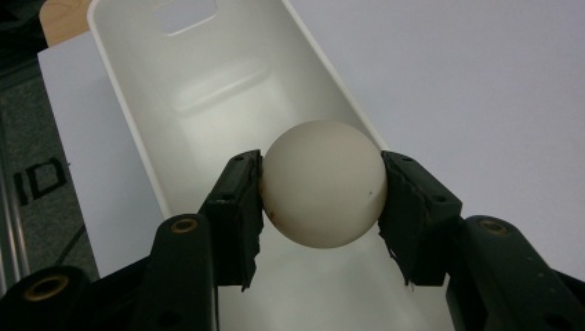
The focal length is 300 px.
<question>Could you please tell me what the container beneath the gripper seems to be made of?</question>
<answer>White plastic, it seems</answer>
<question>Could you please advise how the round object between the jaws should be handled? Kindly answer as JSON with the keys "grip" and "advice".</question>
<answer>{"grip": "gentle but secure", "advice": "Keep it centred between both jaws and lower it before letting go, as it could roll away."}</answer>
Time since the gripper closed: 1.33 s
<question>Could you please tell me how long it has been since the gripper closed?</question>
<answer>It has been 1.33 s since the gripper closed.</answer>
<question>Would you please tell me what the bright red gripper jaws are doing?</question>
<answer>The gripper jaws are actually black rather than red, and they are holding a pale, round object.</answer>
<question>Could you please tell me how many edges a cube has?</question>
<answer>Twelve edges</answer>
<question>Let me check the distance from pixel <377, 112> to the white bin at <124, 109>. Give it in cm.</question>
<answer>17.3 centimeters</answer>
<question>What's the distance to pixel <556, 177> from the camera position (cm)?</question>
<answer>21.0 centimeters</answer>
